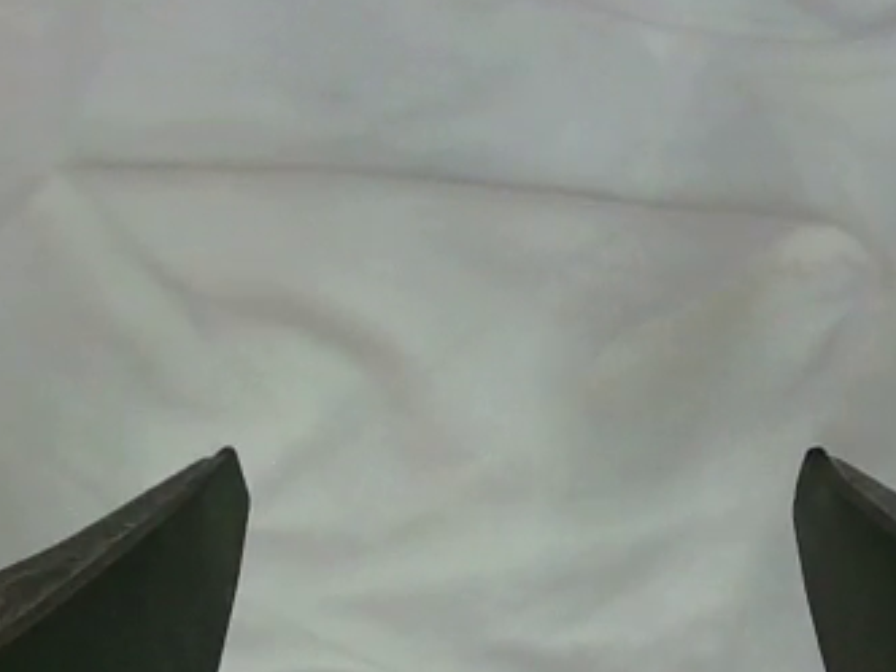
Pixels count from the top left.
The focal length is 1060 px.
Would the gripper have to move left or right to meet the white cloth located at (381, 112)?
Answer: My answer: left.
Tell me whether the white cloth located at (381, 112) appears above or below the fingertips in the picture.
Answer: The white cloth located at (381, 112) appears above the fingertips in the picture.
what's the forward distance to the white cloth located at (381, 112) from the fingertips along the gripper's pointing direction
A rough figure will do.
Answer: Roughly 14 cm ahead of the tips.
